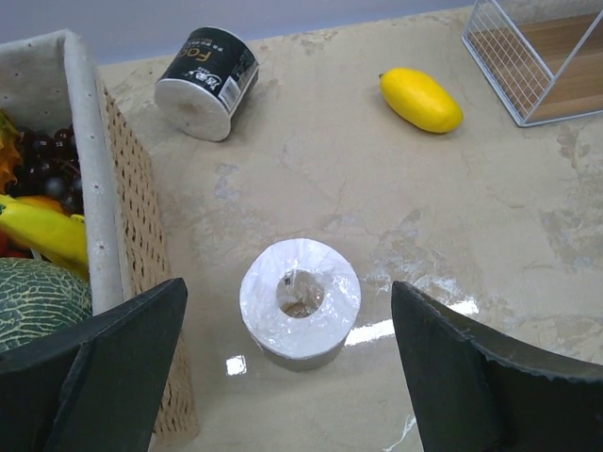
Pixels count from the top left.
Input: To crop away whatever lies beyond the yellow fruit at pixel column 421, row 99, on the side opposite the black roll, which edge of the image would you trim, left or right?
Output: right
Input: If the gripper shifted slightly right, as seen from its camera, would its distance to the black roll become smaller or larger?
Output: larger
